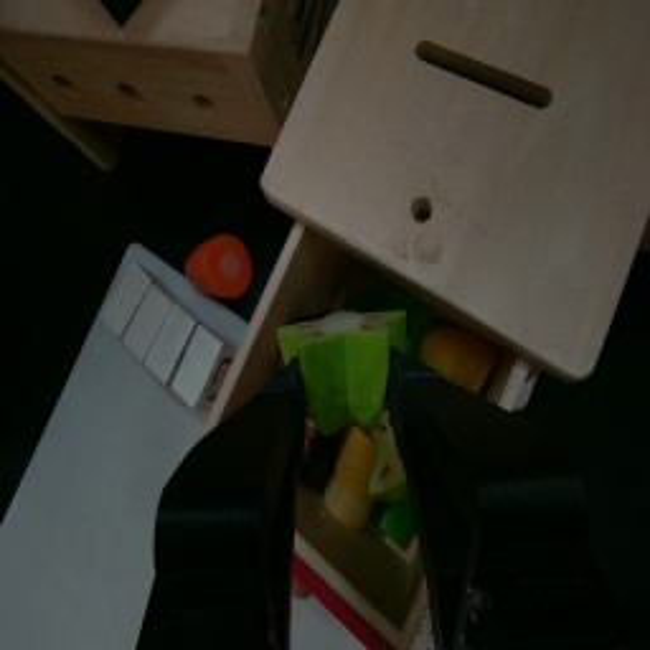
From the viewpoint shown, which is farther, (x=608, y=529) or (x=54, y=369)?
(x=54, y=369)

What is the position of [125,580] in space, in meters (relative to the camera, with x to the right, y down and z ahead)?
(-0.130, 0.125, 0.255)

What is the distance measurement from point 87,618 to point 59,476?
7.5 cm

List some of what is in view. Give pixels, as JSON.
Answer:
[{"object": "yellow-green starfruit", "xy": [344, 371]}, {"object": "pale wooden panel", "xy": [460, 168]}]

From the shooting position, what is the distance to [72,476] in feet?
0.911

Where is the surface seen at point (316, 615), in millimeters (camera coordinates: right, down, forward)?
(-7, 133, 240)

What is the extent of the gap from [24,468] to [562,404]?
0.366 m

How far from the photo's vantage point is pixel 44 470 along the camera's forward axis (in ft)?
0.930

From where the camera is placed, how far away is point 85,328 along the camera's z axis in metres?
0.297

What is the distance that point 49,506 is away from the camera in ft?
0.910

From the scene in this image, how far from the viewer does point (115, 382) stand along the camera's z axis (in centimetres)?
28.3

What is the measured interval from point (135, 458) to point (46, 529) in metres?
0.076

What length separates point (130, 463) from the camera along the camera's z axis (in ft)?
0.882

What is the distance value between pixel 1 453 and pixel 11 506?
0.032 metres

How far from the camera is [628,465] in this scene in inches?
8.55

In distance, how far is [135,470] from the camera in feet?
0.876
